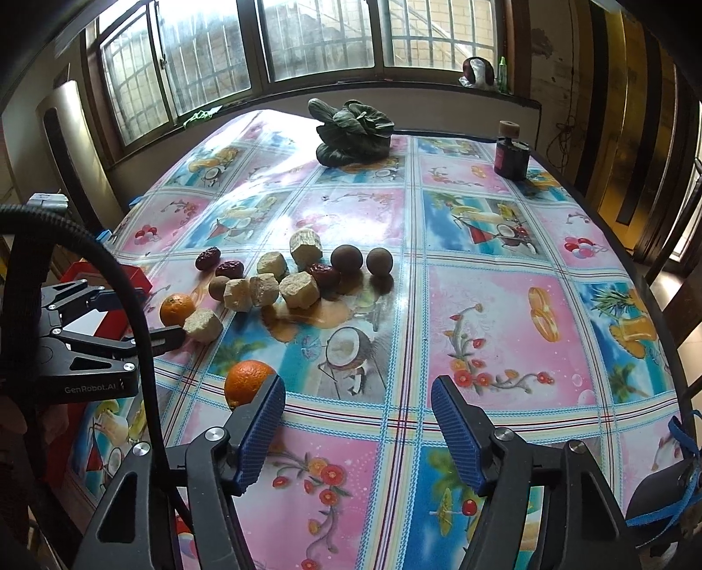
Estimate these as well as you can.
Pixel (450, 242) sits 9.3 inches from the camera.
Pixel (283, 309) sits 8.1 inches from the camera.
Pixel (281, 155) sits 16.9 inches from the camera.
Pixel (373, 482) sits 4.8 inches from the camera.
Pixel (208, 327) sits 7.2 inches from the camera.
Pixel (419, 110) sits 37.1 inches from the camera.
